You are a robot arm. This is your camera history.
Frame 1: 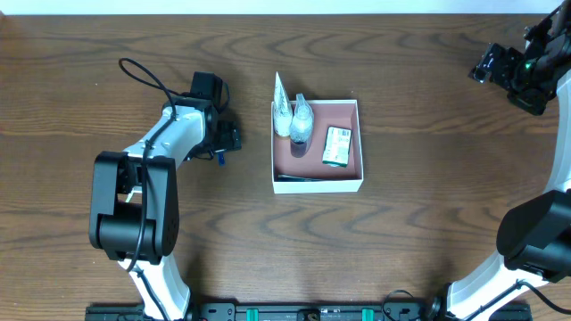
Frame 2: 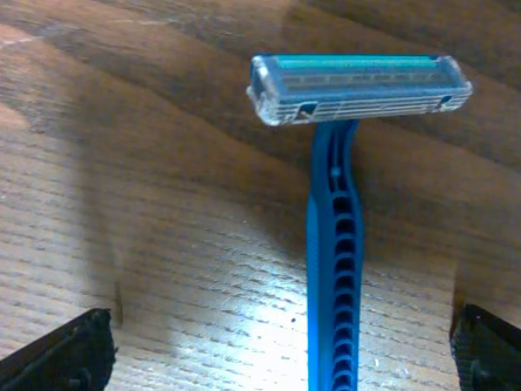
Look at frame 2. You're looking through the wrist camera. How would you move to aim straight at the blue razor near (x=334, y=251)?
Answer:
1.4 cm to the right, 2.4 cm up.
